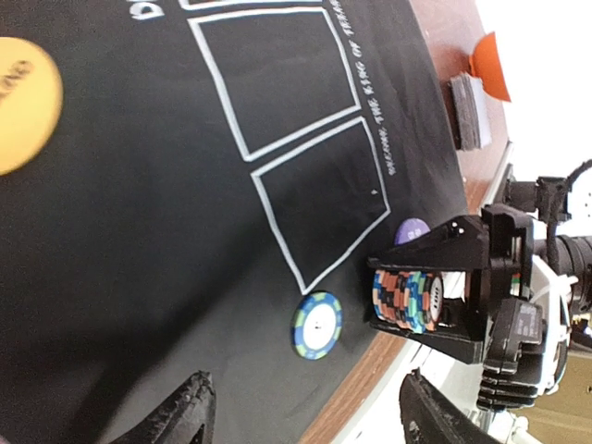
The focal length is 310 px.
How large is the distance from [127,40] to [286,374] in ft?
0.574

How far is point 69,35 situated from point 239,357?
0.153 m

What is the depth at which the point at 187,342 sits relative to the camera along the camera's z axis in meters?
0.117

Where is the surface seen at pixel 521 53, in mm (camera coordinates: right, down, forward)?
(476, -393, 494)

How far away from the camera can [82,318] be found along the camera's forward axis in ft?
0.286

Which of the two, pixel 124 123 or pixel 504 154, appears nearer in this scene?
pixel 124 123

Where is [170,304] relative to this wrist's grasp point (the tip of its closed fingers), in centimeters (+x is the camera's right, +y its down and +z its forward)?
(-5.4, -2.3, 1.9)

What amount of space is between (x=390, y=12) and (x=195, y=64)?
0.625 ft

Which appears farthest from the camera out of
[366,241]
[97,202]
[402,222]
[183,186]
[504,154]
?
[504,154]

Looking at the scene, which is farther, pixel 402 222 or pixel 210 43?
pixel 402 222

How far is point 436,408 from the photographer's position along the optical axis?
6.7 cm

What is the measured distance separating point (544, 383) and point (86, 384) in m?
0.168

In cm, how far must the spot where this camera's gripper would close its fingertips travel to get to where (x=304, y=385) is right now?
8.3

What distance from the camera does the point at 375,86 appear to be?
20.1 cm

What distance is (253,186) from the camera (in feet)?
0.456

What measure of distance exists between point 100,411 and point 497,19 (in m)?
0.832

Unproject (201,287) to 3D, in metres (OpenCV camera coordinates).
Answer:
(-0.043, 0.023, 0.122)

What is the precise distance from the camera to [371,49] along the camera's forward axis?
0.642ft

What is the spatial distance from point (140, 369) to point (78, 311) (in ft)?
0.111

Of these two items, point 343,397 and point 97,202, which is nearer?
point 97,202

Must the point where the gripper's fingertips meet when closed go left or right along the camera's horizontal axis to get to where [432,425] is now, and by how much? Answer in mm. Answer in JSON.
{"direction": "right", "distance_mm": 32}

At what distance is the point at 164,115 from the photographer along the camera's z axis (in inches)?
4.19

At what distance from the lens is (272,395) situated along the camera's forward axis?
5.91 inches

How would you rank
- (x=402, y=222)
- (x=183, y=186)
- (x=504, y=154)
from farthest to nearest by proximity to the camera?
(x=504, y=154)
(x=402, y=222)
(x=183, y=186)

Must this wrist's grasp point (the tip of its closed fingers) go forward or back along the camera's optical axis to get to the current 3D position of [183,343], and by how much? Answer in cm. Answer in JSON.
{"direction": "forward", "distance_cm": 2.3}

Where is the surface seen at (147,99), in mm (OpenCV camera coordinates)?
(-60, -50, 101)

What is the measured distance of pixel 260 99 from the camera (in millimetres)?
138
